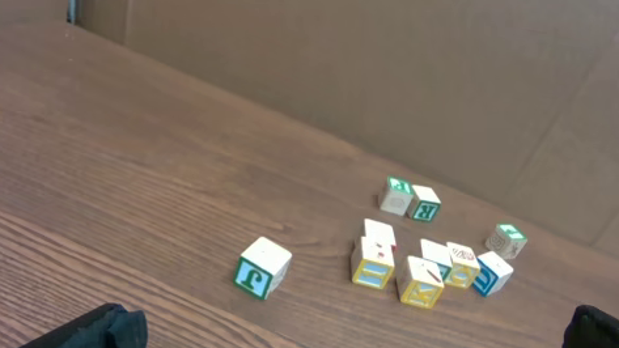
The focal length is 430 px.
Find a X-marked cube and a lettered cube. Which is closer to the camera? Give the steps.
X-marked cube: at (371, 262), depth ≈ 36.1 cm
Lettered cube: at (508, 240), depth ≈ 48.7 cm
Compare the depths: 36.1 < 48.7
Answer: X-marked cube
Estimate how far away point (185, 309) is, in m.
0.290
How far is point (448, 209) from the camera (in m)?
0.562
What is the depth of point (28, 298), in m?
0.256
